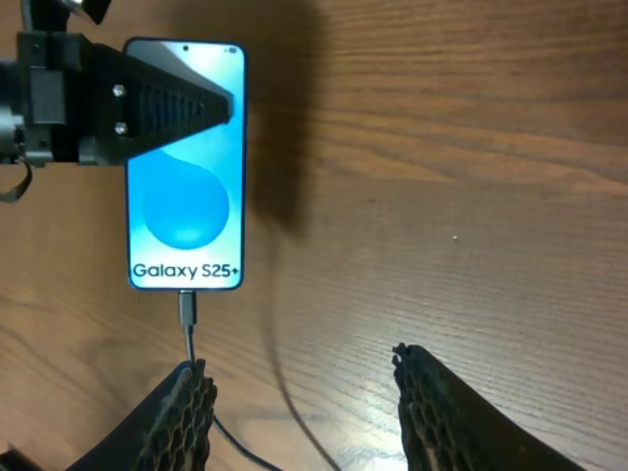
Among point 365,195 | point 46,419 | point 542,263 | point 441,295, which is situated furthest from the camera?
point 46,419

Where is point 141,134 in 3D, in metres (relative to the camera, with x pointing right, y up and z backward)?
(-0.101, 0.059, -0.242)

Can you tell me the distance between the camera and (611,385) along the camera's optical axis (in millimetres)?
241

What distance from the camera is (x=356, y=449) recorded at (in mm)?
308

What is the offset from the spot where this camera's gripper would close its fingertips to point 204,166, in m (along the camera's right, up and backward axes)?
(-0.063, 0.077, -0.168)

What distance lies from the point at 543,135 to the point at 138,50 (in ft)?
0.801

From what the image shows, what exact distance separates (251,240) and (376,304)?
11.7cm

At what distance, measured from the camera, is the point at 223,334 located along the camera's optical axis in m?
0.366

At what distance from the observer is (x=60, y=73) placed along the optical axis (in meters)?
0.202

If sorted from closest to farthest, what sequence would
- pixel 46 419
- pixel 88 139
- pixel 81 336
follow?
pixel 88 139, pixel 81 336, pixel 46 419

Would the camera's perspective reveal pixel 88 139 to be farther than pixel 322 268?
No

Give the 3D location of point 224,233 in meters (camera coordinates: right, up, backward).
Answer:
(-0.058, 0.001, -0.273)

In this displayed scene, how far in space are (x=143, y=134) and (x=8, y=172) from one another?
0.433 metres

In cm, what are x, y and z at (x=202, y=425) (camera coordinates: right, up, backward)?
(-2.6, -4.4, -9.5)

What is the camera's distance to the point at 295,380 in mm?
333

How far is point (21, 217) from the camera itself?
52.3 centimetres

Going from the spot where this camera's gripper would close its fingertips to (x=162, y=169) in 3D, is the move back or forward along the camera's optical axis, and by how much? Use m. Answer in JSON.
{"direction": "forward", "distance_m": 0.164}

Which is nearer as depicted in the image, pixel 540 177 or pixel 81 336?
pixel 540 177

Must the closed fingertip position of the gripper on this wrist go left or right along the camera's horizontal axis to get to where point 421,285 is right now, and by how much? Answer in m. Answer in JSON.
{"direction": "right", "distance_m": 0.078}

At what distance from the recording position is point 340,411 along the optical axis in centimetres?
31.4

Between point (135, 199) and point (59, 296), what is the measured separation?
12.12 inches

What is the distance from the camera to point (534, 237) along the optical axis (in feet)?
0.849

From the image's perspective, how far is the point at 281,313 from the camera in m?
0.339

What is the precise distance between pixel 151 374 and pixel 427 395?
392 millimetres

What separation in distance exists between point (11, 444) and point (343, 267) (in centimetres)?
53.3

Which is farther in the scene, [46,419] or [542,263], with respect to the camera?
[46,419]

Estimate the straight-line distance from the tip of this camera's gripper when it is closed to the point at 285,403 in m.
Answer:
0.262
